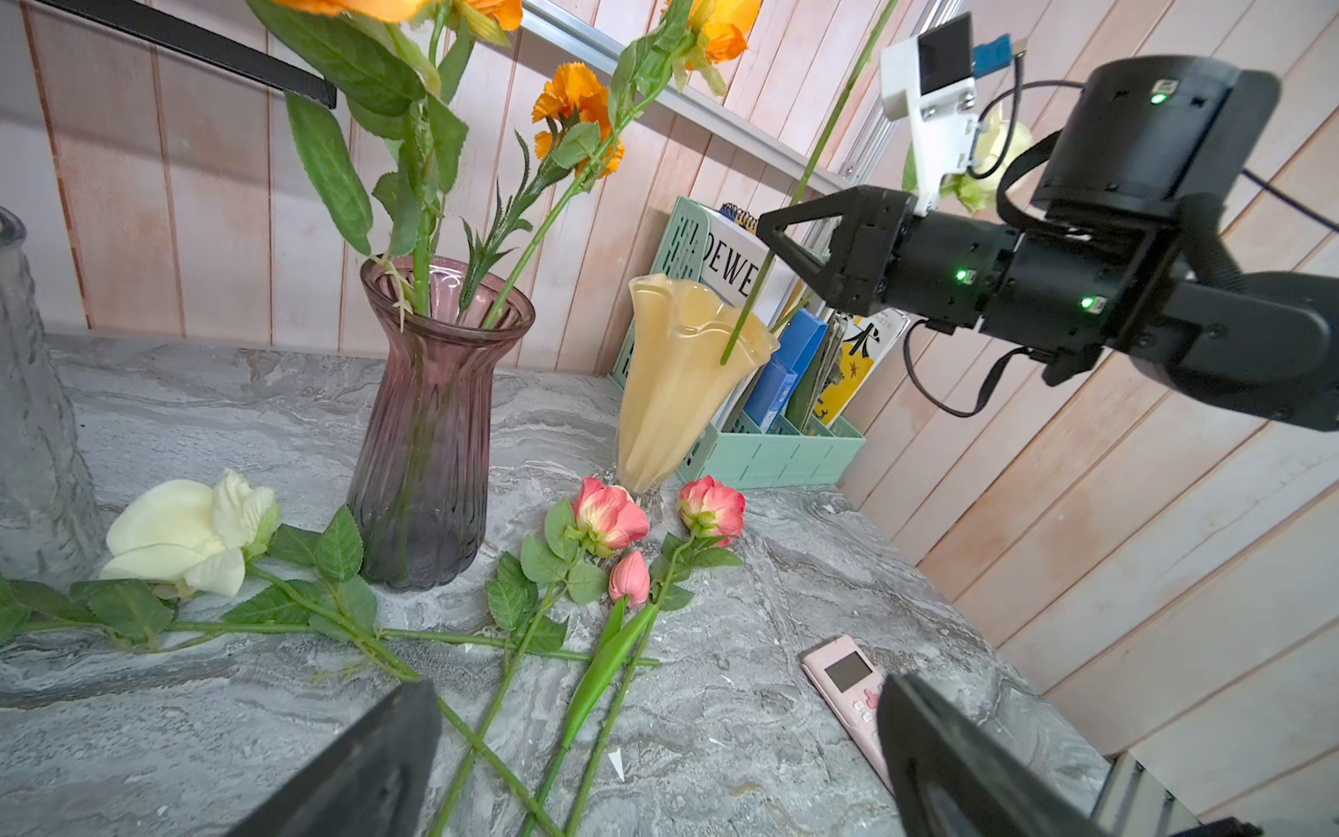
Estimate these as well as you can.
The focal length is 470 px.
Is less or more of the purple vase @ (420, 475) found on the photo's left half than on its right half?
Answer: more
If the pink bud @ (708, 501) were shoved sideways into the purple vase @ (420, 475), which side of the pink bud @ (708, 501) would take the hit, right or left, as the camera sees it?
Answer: left
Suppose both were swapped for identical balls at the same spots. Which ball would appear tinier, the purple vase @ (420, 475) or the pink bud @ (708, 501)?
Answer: the pink bud
